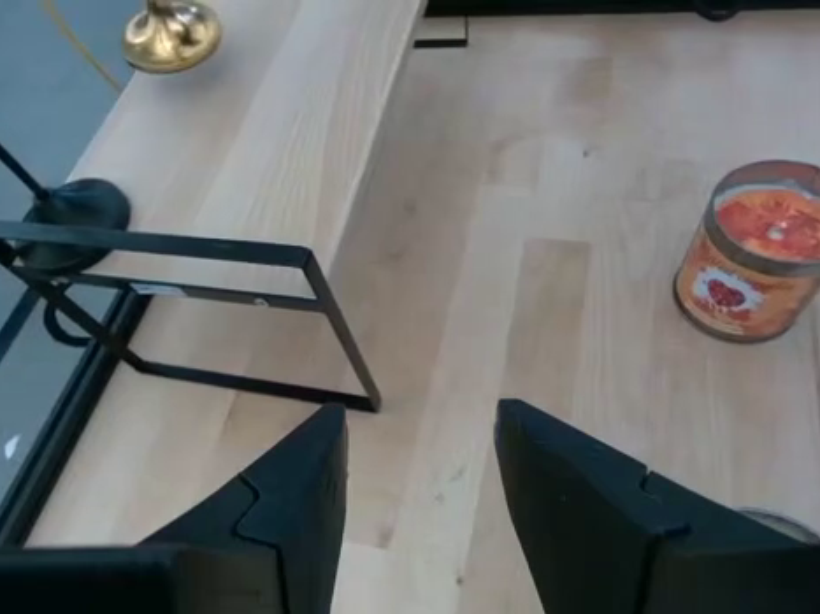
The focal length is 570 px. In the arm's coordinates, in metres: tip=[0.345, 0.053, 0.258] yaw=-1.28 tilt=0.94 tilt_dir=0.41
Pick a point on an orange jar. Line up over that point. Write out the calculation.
Orange jar: at (787, 218)
Going straight down, the gripper lands at: (462, 605)
Error right in the picture ≈ 0.209 m
Error up in the picture ≈ 0.185 m
Picture right, in the arm's axes = (cos(yaw), sin(yaw)) = (cos(-1.28), sin(-1.28)) = (0.287, -0.958)
Picture up, in the arm's axes = (-sin(yaw), cos(yaw)) = (0.958, 0.287)
Move = error right · picture right + error up · picture up = 0.209 · (0.287, -0.958) + 0.185 · (0.958, 0.287) = (0.237, -0.147) m
New position = tip + move = (0.345, 0.053) + (0.237, -0.147) = (0.582, -0.094) m
Length of the move = √(0.237² + (-0.147)²) = 0.279 m
Already lined up (within 0.02 m)? 0.279 ≥ 0.02, so no
